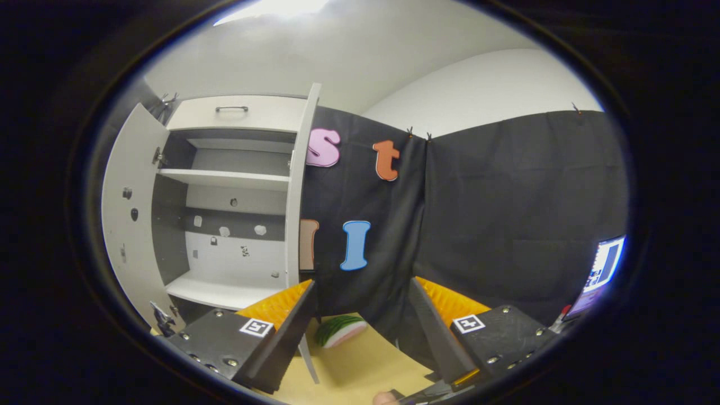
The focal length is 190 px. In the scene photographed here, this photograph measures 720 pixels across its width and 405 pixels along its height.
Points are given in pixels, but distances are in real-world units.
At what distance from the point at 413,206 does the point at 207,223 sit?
109.2cm

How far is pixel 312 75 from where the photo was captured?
1.631 metres

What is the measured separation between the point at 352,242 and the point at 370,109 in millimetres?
2399

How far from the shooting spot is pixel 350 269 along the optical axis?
0.911 m

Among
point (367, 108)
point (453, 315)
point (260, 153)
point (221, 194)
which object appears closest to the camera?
point (453, 315)

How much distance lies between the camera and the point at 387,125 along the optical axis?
3.542 ft

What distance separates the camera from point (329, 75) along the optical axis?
1680 millimetres

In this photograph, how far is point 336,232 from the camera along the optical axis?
87.9 cm

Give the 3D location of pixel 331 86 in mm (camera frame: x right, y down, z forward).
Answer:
(-395, -1845, 1913)

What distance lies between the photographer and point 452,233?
0.920 meters

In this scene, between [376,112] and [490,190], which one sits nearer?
[490,190]

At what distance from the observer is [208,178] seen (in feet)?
1.267

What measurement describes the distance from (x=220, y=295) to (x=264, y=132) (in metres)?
0.605

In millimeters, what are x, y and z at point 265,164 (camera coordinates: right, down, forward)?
(-387, -194, 648)

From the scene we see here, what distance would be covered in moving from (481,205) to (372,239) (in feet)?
2.113

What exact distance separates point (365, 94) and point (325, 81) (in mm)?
637

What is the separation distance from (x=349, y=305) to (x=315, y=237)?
50.9 cm

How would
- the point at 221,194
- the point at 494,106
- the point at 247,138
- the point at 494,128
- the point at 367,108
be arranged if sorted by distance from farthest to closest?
the point at 367,108
the point at 494,106
the point at 494,128
the point at 221,194
the point at 247,138

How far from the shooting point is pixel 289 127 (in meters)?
0.445

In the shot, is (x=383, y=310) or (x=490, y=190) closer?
(x=490, y=190)

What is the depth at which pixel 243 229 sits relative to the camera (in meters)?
0.611

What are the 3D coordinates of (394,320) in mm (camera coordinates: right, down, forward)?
(236, 901, 1009)

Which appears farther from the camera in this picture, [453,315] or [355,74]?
[355,74]
